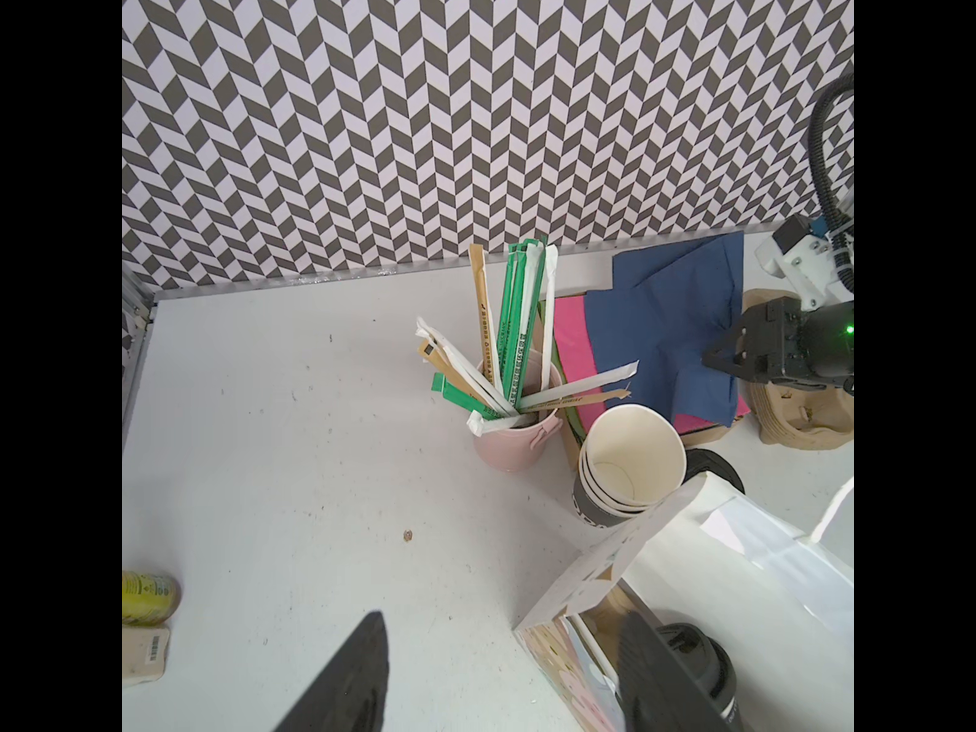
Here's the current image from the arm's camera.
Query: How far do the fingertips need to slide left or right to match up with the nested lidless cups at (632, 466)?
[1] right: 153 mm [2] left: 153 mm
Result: 1
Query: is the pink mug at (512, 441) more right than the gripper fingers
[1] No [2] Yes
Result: 2
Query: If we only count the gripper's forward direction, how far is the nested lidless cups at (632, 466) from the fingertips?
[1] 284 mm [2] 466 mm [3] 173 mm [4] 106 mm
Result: 1
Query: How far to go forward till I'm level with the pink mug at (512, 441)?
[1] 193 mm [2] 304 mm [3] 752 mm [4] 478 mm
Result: 2
